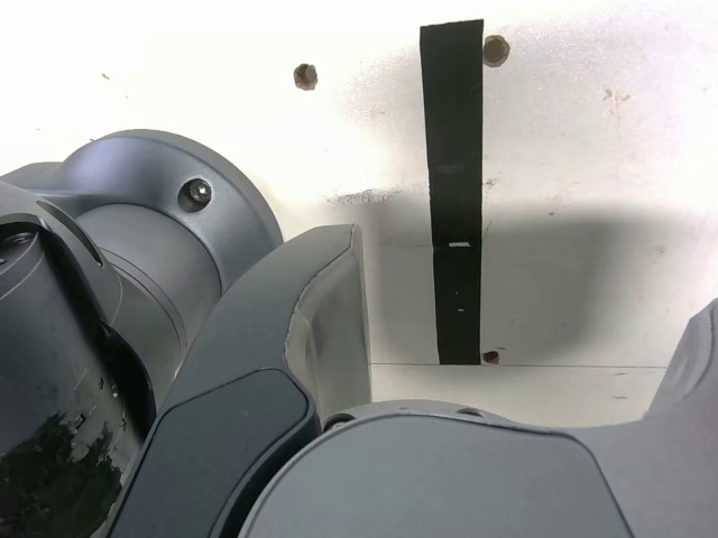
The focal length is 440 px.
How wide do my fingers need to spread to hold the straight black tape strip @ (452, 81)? Around 0.019 meters
